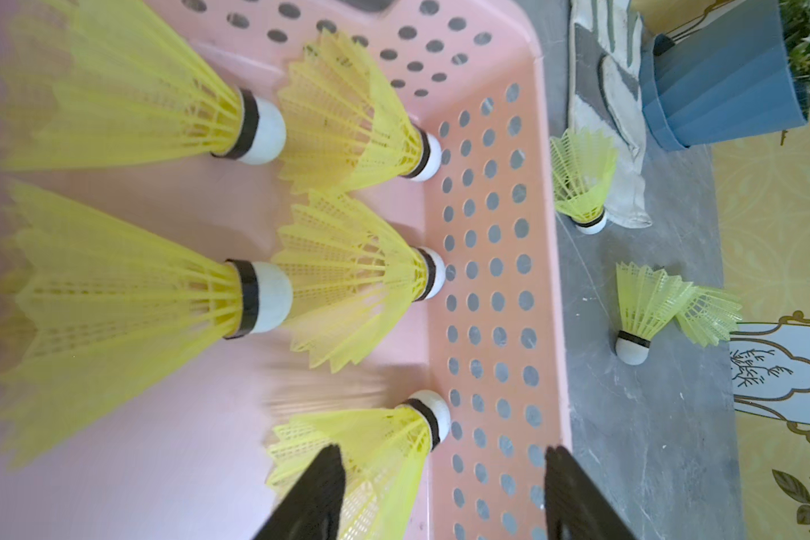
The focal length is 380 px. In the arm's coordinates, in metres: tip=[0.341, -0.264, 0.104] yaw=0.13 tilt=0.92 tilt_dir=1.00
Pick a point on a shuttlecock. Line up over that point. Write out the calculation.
Shuttlecock: at (357, 143)
Going straight down, the gripper lands at: (300, 407)
Offset right in the image ≈ 0.000 m
Offset up in the image ≈ 0.098 m
Image right, in the arm's axes = (cos(yaw), sin(yaw)) = (cos(0.13), sin(0.13)) = (0.992, 0.130)
Image up, in the arm's axes = (-sin(yaw), cos(yaw)) = (-0.130, 0.992)
Move = offset right × image right + offset up × image up = 0.000 × (0.992, 0.130) + 0.098 × (-0.130, 0.992) = (-0.013, 0.097) m
Goal = tip + move = (0.341, -0.264) + (-0.013, 0.097) = (0.328, -0.167) m
Distance to move = √((-0.013)² + 0.097²) = 0.098 m
Lined up already (within 0.02 m)? 0.098 ≥ 0.02, so no
